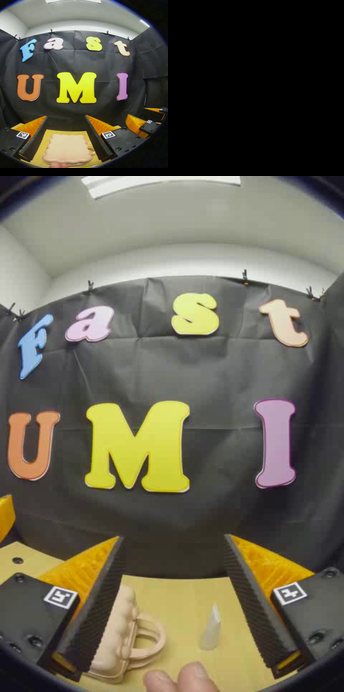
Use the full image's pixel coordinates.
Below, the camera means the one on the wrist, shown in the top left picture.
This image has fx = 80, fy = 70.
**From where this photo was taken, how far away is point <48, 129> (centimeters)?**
49.6

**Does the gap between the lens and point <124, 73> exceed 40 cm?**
yes

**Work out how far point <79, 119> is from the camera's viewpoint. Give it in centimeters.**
58.7

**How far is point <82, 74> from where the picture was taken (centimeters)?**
64.9

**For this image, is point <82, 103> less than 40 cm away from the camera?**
no

